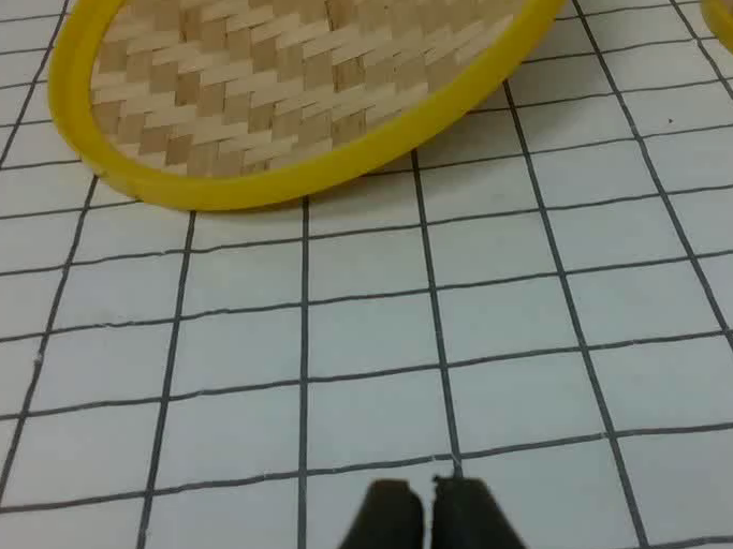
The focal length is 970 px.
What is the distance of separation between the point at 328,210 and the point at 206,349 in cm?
8.3

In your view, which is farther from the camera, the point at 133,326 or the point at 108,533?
the point at 133,326

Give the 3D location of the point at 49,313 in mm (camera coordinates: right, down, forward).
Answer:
(-113, 14, 351)

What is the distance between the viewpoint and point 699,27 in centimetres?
45.9

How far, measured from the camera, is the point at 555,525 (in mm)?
259

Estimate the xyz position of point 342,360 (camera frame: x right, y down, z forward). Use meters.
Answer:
(-0.008, 0.028, 0.316)

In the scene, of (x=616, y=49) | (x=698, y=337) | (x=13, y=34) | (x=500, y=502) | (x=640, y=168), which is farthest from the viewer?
(x=13, y=34)

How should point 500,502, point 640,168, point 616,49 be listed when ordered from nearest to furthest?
point 500,502 < point 640,168 < point 616,49

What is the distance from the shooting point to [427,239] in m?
0.360

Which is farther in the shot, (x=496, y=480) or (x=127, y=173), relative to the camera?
(x=127, y=173)

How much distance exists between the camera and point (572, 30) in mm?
471

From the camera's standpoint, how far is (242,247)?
14.52 inches

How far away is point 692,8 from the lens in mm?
474

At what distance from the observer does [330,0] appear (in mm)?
456

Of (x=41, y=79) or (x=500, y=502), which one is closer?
(x=500, y=502)

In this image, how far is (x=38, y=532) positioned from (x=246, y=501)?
0.194ft

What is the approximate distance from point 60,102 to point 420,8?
0.527 feet

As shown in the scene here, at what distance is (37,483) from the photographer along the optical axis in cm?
29.1

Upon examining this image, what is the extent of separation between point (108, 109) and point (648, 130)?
23.1 centimetres

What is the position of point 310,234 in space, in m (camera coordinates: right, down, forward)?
(-0.021, -0.015, 0.370)

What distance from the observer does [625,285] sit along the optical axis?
0.329 metres

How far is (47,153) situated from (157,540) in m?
0.224

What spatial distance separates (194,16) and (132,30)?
30 mm
